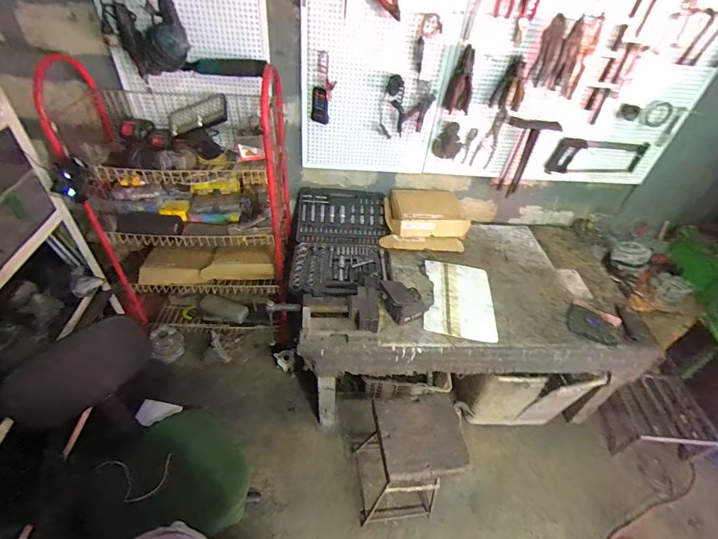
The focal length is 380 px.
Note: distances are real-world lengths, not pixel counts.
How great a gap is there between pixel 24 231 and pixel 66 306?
29.7 cm

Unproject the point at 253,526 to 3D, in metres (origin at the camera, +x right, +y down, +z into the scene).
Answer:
(-0.357, 0.870, 1.276)

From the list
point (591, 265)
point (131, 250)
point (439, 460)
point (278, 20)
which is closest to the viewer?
point (439, 460)

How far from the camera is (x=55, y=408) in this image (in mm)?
1158

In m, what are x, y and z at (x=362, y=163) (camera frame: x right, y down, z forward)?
(0.014, -0.442, 1.573)

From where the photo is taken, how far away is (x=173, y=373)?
1624mm

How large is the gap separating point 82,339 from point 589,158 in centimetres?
195.7

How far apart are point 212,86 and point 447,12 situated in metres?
0.790

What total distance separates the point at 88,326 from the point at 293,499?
887mm

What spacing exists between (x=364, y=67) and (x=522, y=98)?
576 millimetres

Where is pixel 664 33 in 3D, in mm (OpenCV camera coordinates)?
(1005, -777, 1241)

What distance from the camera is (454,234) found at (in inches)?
60.15

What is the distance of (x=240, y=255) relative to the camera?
1.448 m

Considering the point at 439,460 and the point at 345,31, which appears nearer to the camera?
the point at 439,460

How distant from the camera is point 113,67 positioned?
1.132m

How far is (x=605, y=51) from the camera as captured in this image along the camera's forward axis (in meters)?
1.266

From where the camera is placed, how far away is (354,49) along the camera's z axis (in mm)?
1232

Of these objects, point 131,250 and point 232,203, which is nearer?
point 131,250

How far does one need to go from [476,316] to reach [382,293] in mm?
351

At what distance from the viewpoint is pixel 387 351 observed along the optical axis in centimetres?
122.3

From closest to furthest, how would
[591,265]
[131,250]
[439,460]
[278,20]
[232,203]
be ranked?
[439,460]
[278,20]
[131,250]
[232,203]
[591,265]

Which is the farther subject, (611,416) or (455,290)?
(611,416)

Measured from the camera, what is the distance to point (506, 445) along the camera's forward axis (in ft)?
5.184
